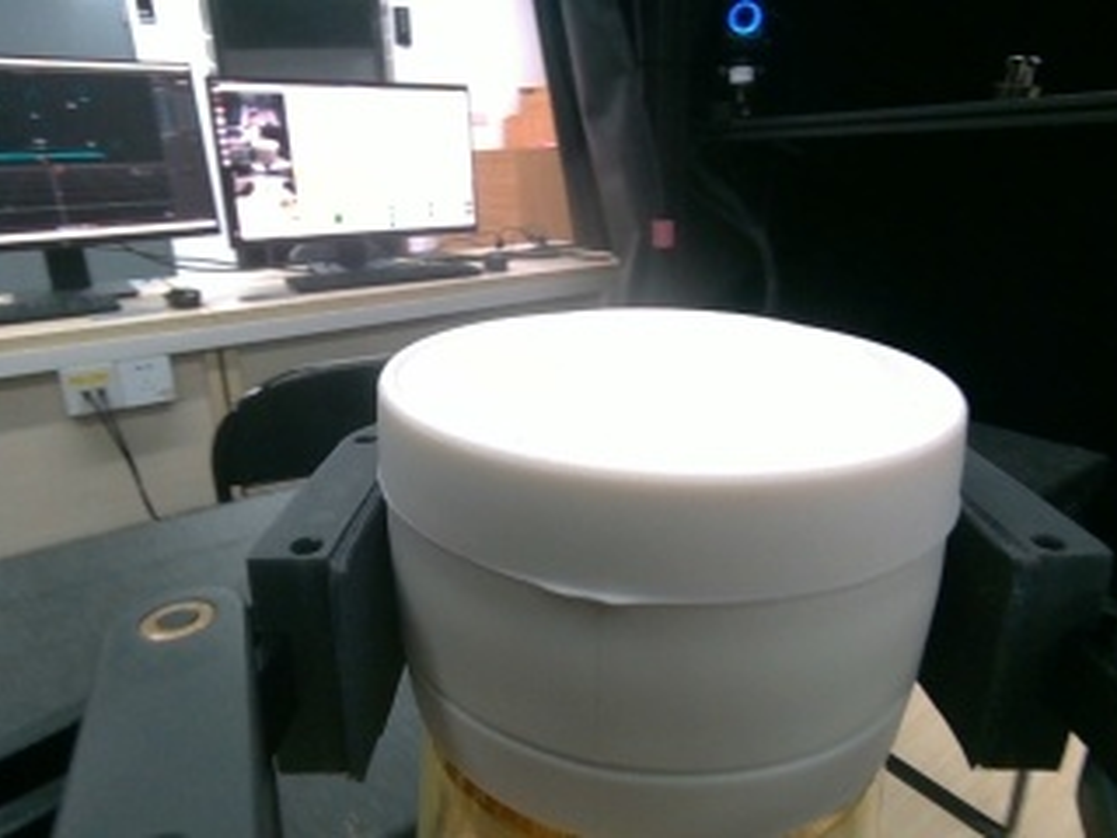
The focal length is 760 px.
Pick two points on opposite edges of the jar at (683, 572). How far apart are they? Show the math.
True size ≈ 5.1 cm
Opposite edges: (396, 572), (940, 572)
Apparent size = 940 - 396 = 544 px
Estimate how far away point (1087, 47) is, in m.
1.039
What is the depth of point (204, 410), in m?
1.430
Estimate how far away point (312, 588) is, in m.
0.071
